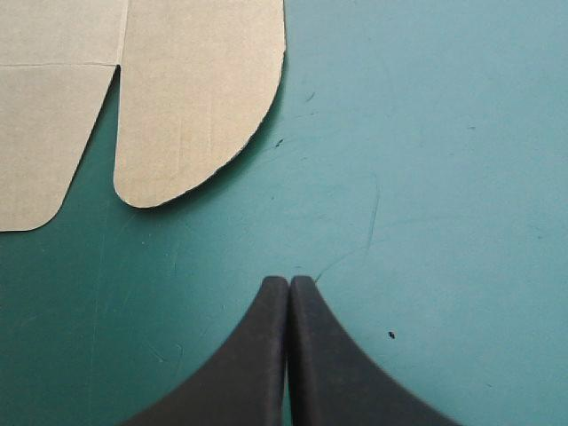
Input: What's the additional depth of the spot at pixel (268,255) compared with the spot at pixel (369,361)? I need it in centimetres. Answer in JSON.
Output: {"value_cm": 13.6}
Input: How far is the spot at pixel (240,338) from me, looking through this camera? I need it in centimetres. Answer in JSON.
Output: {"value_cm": 8.6}
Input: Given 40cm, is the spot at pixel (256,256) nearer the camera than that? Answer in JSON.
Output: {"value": true}
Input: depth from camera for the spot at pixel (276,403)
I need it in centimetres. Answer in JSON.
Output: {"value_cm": 6.5}
